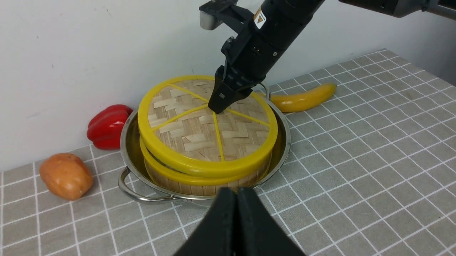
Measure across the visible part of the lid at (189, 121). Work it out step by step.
Physical span ≈ 21.4 cm
Edges: (140, 103), (270, 152)
Span in pixels = √((270 − 140)² + (152 − 103)²) = 139 px
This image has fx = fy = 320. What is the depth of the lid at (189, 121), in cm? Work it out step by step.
Distance from the camera = focal length × physical span ÷ span in pixels = 320 × 21.4 ÷ 139 = 49.3 cm
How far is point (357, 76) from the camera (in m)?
0.808
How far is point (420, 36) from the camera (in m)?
0.957
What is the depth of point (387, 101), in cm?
73.7
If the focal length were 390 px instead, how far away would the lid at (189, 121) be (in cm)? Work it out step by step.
Distance from the camera = focal length × physical span ÷ span in pixels = 390 × 21.4 ÷ 139 = 60.0 cm
